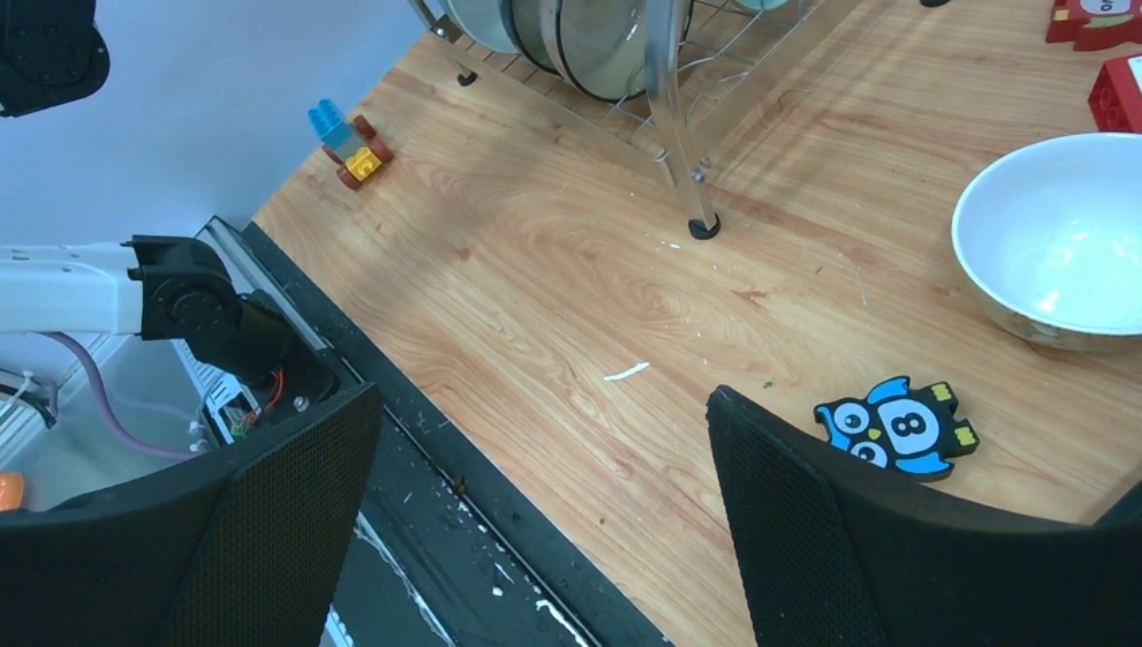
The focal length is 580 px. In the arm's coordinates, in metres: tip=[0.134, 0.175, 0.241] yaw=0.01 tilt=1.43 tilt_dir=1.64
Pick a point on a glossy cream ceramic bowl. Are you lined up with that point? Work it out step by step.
Glossy cream ceramic bowl: at (1048, 209)
Going straight down, the gripper lands at: (716, 550)
Gap right in the image ≈ 0.208 m
Gap up in the image ≈ 0.156 m
Image right, in the arm's axes = (cos(yaw), sin(yaw)) = (cos(0.01), sin(0.01)) = (1.000, 0.010)
Image up, in the arm's axes = (-sin(yaw), cos(yaw)) = (-0.010, 1.000)
Move = gap right × image right + gap up × image up = 0.208 × (1.000, 0.010) + 0.156 × (-0.010, 1.000) = (0.206, 0.158) m
New position = tip + move = (0.134, 0.175) + (0.206, 0.158) = (0.340, 0.333) m
Length of the move = √(0.206² + 0.158²) = 0.260 m
Lined up (within 0.02 m)? 0.260 ≥ 0.02, so no
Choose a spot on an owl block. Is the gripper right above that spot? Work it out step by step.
Owl block: at (897, 430)
Going straight down, the gripper lands at: (716, 550)
Gap right in the image ≈ 0.106 m
Gap up in the image ≈ 0.050 m
Image right, in the arm's axes = (cos(yaw), sin(yaw)) = (cos(0.01), sin(0.01)) = (1.000, 0.010)
Image up, in the arm's axes = (-sin(yaw), cos(yaw)) = (-0.010, 1.000)
Move = gap right × image right + gap up × image up = 0.106 × (1.000, 0.010) + 0.050 × (-0.010, 1.000) = (0.105, 0.051) m
New position = tip + move = (0.134, 0.175) + (0.105, 0.051) = (0.239, 0.226) m
Length of the move = √(0.105² + 0.051²) = 0.117 m
Lined up (within 0.02 m)? 0.117 ≥ 0.02, so no
